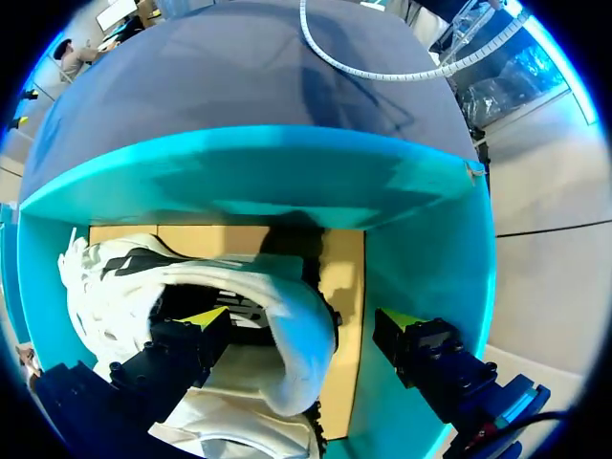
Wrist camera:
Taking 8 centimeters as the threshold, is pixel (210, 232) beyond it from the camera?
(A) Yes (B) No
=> (A) Yes
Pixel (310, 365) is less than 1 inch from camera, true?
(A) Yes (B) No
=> (B) No
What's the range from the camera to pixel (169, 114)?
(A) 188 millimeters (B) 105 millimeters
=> (A) 188 millimeters
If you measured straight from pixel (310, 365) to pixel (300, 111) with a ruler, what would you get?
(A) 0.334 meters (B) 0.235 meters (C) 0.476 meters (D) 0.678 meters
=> (B) 0.235 meters
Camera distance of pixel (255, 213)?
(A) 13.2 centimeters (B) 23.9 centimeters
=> (A) 13.2 centimeters
